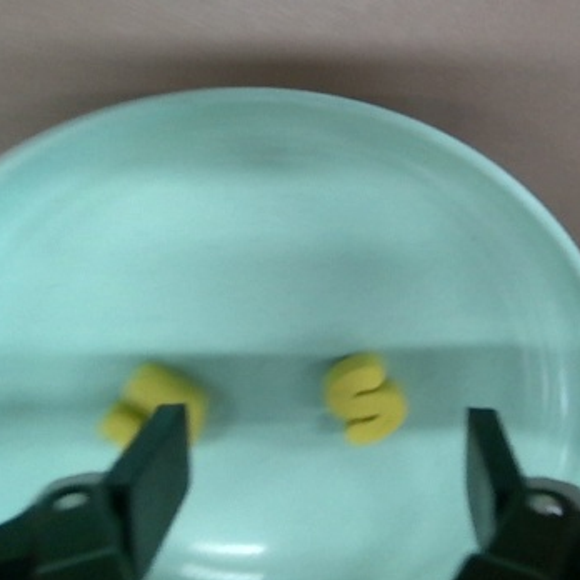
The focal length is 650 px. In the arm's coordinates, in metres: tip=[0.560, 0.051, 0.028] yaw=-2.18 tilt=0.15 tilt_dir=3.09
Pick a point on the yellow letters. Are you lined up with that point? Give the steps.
Yellow letters: at (365, 395)
Spot straight below the gripper: (329, 394)
Error right in the picture ≈ 0.011 m
Error up in the picture ≈ 0.000 m
Picture right, in the arm's axes = (cos(yaw), sin(yaw)) = (cos(-2.18), sin(-2.18)) = (-0.572, -0.820)
Picture up, in the arm's axes = (-sin(yaw), cos(yaw)) = (0.820, -0.572)
Move = error right · picture right + error up · picture up = 0.011 · (-0.572, -0.820) + 0.000 · (0.820, -0.572) = (-0.006, -0.009) m
New position = tip + move = (0.560, 0.051) + (-0.006, -0.009) = (0.554, 0.042) m
Distance to move = √((-0.006)² + (-0.009)²) = 0.011 m
Lined up (within 0.02 m)? 0.011 < 0.02, so yes
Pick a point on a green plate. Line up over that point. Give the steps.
Green plate: at (19, 234)
Spot straight below the gripper: (329, 394)
Error right in the picture ≈ -0.078 m
Error up in the picture ≈ 0.052 m
Picture right, in the arm's axes = (cos(yaw), sin(yaw)) = (cos(-2.18), sin(-2.18)) = (-0.572, -0.820)
Picture up, in the arm's axes = (-sin(yaw), cos(yaw)) = (0.820, -0.572)
Move = error right · picture right + error up · picture up = -0.078 · (-0.572, -0.820) + 0.052 · (0.820, -0.572) = (0.087, 0.034) m
New position = tip + move = (0.560, 0.051) + (0.087, 0.034) = (0.647, 0.085) m
Distance to move = √(0.087² + 0.034²) = 0.093 m
Lined up already (within 0.02 m)? 0.093 ≥ 0.02, so no
